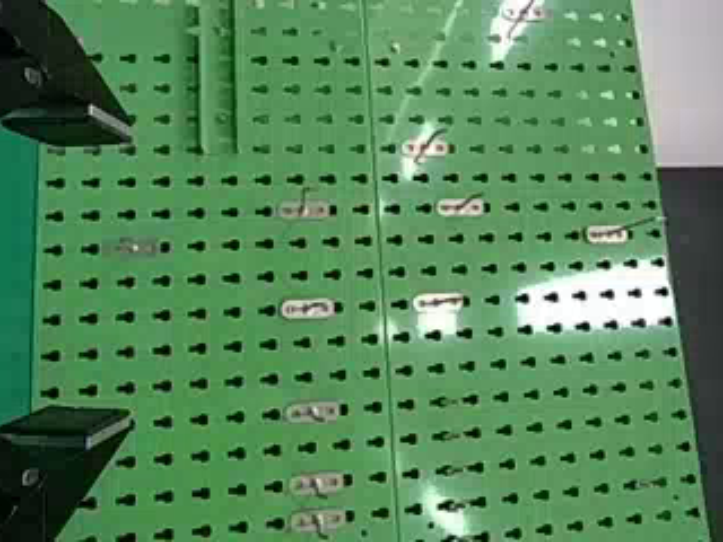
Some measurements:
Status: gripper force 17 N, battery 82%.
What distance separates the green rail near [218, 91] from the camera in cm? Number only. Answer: 74.9
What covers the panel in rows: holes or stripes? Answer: Holes
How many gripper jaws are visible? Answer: Two gripper jaws are visible.
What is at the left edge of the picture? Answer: The two dark jaws of the gripper are at the left edge.
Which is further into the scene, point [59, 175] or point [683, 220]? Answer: point [683, 220]
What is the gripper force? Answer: The gripper force is 17 N.
